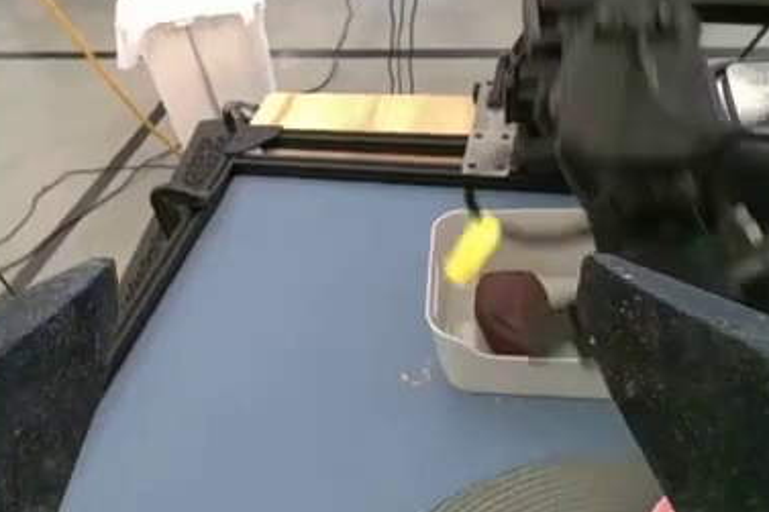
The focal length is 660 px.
lateral offset of the dark red fruit at (515, 313) from the gripper fingers? Tell me briefly. Answer: Approximately 154 mm to the right.
wrist view, fingers at the dark red fruit at (515, 313), up or down? Tell me briefly. Answer: Down, in the camera frame.
How far forward, along the gripper's axis, is the dark red fruit at (515, 313) from the tips of the jaws? Tell me briefly. Answer: The dark red fruit at (515, 313) is 354 mm ahead.
